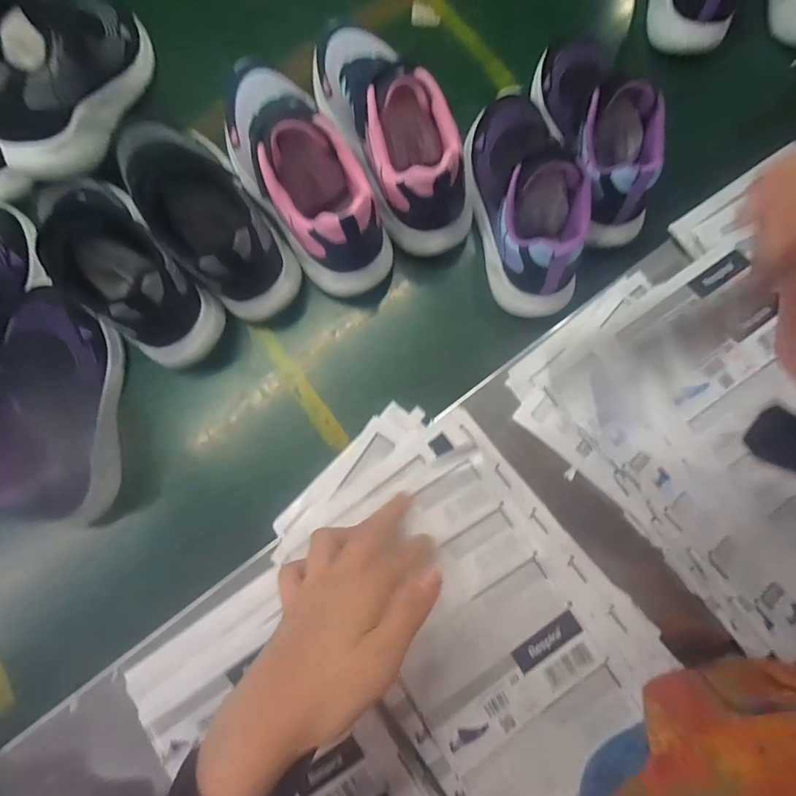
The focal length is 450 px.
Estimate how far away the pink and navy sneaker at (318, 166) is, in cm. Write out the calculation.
Edges: (234, 67), (384, 281)
Physical span parallel to the image plane ~ 22.1 cm
Span in pixels = sqrt((384 - 234)**2 + (281 - 67)**2) = 261 px
Distance from the camera = focal length * physical span / span in pixels = 450 * 22.1 / 261 = 38.1 cm
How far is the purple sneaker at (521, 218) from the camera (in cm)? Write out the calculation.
Edges: (508, 93), (557, 313)
Physical span parallel to the image plane ~ 19.2 cm
Span in pixels = sqrt((557 - 508)**2 + (313 - 93)**2) = 225 px
Distance from the camera = focal length * physical span / span in pixels = 450 * 19.2 / 225 = 38.4 cm
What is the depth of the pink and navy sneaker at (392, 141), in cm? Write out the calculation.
Edges: (340, 26), (460, 244)
Physical span parallel to the image plane ~ 21.6 cm
Span in pixels = sqrt((460 - 340)**2 + (244 - 26)**2) = 249 px
Distance from the camera = focal length * physical span / span in pixels = 450 * 21.6 / 249 = 39.0 cm
